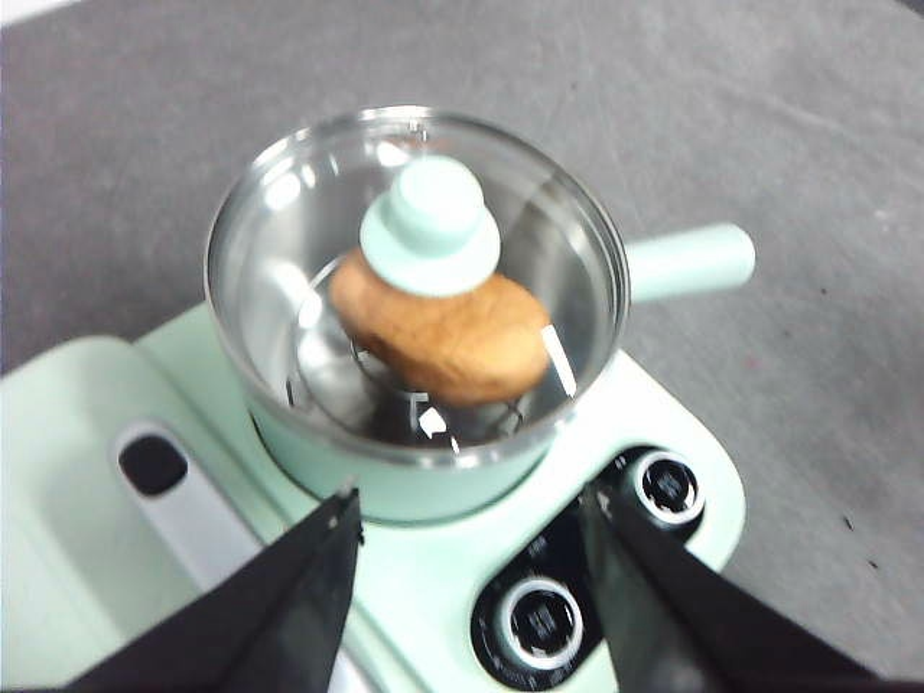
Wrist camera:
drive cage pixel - Not visible.
